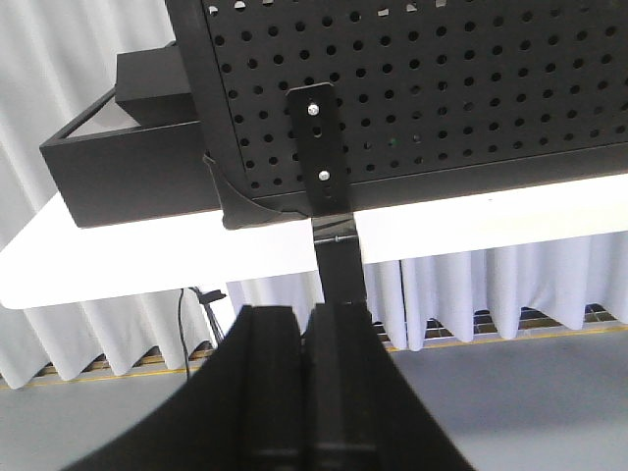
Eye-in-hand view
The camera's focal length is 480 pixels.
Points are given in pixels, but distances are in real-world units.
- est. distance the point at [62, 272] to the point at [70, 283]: 0.010 m
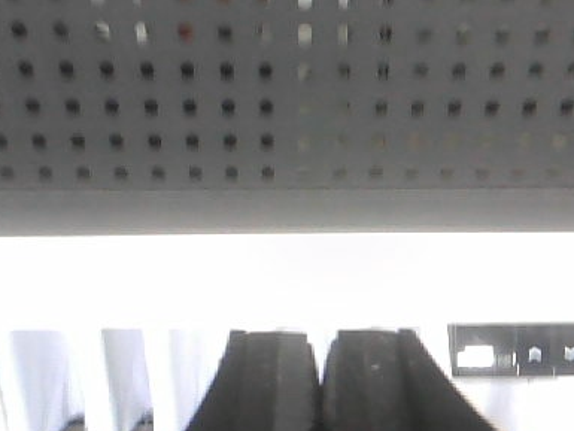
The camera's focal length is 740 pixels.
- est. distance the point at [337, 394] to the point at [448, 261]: 0.253 m
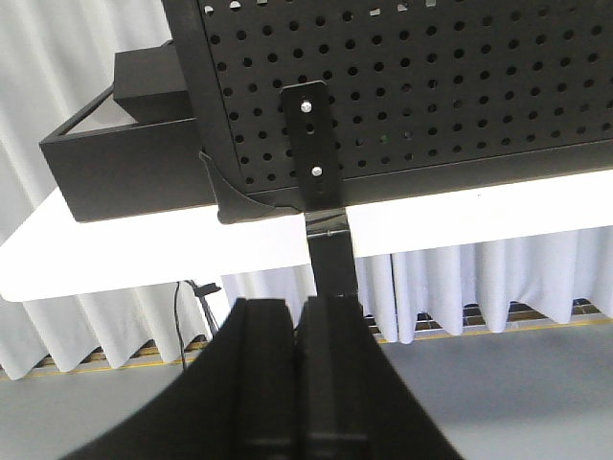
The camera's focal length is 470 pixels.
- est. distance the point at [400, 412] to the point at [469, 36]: 0.264 m
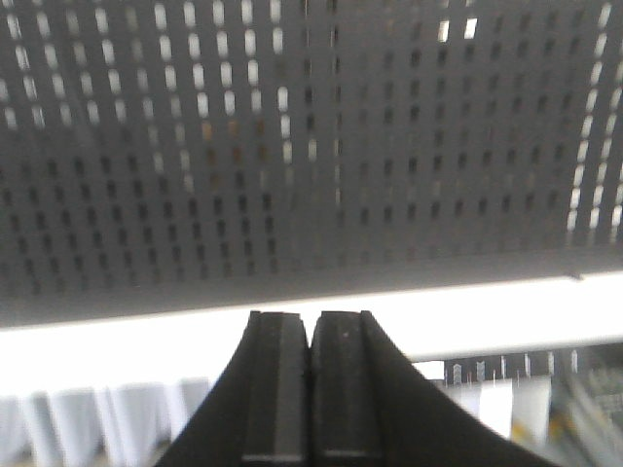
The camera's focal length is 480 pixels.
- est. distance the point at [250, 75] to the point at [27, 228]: 0.175 m
